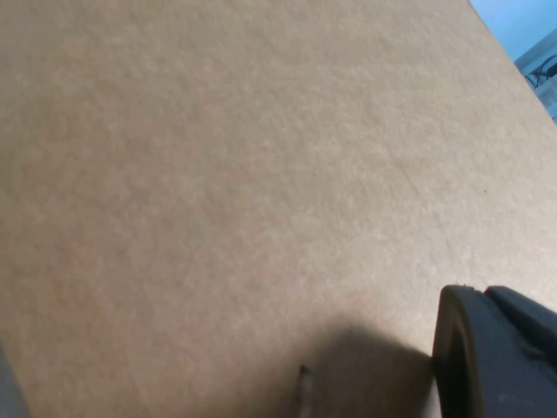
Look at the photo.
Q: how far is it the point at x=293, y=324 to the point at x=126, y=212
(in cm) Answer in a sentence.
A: The point at x=126, y=212 lies at a distance from the point at x=293, y=324 of about 3.6 cm.
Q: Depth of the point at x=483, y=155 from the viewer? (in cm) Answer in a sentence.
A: From the viewpoint of this photo, the point at x=483, y=155 is 18.4 cm away.
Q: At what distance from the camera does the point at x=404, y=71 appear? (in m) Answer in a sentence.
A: The distance between the lens and the point at x=404, y=71 is 0.177 m.
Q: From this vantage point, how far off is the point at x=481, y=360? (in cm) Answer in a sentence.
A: Looking through the camera, the point at x=481, y=360 is about 8.3 cm away.
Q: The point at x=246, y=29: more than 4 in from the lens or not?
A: Yes.
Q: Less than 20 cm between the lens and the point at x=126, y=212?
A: Yes.
